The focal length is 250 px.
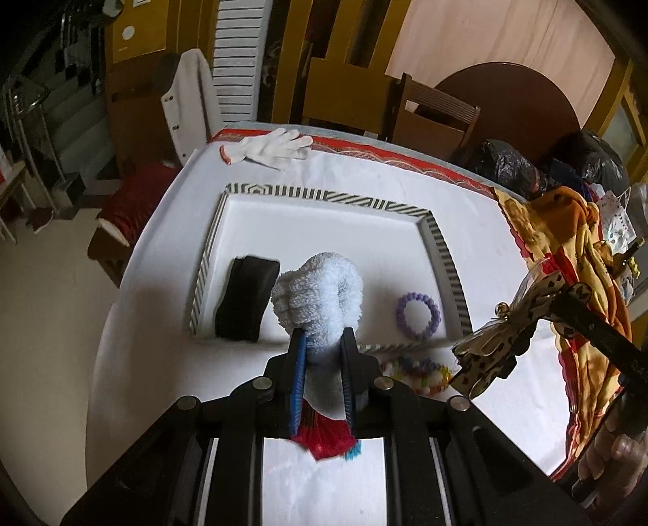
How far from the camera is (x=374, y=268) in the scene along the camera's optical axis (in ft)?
1.110

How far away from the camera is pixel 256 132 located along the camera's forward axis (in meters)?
0.486

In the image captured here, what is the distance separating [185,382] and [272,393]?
0.657ft

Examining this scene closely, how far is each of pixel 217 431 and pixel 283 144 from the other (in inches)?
20.06

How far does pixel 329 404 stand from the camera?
0.109 meters

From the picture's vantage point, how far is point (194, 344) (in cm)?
23.5

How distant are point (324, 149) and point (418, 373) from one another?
0.466 metres

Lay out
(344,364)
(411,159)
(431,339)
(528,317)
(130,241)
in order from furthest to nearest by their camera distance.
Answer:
(130,241)
(411,159)
(431,339)
(528,317)
(344,364)

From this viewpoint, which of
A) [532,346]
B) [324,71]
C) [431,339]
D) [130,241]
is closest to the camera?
[431,339]

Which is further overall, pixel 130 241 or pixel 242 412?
pixel 130 241

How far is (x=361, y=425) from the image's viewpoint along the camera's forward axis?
6.4 cm

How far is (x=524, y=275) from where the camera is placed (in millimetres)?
430

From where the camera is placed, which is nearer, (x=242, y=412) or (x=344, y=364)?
(x=242, y=412)

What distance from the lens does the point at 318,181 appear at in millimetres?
423

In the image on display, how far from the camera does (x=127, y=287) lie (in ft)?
0.819

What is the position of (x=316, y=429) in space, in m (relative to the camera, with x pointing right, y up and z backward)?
(-0.007, -0.142, -0.191)

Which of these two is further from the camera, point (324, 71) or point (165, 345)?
point (324, 71)

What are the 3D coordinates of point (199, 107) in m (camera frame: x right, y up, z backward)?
(-0.454, 0.597, -0.671)

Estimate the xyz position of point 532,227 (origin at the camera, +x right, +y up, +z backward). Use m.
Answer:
(0.641, 0.137, -0.562)

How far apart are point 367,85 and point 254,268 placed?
35.58 inches

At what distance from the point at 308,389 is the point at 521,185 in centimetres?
112.8

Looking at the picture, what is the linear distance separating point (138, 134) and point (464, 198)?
1148 mm

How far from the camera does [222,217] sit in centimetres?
32.4
